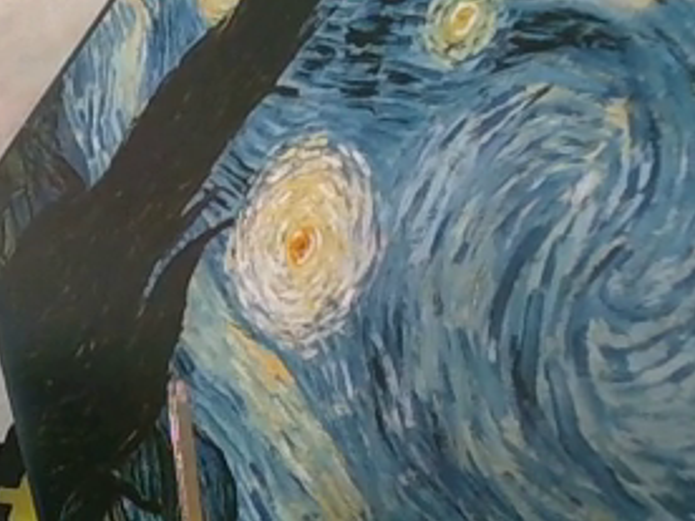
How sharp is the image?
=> Somewhat soft and blurry
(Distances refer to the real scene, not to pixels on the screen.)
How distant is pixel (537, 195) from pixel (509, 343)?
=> 14 mm
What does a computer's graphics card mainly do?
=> It processes and produces the images shown on the screen.
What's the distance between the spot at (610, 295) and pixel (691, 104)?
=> 17 mm
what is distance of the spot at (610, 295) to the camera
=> 86 mm
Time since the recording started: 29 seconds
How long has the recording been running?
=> 29 seconds
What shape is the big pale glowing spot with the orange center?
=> It is a rounded oval.
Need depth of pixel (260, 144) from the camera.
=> 119 mm
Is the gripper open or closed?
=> It can't be told, because the gripper's jaws aren't clearly visible in this photo.
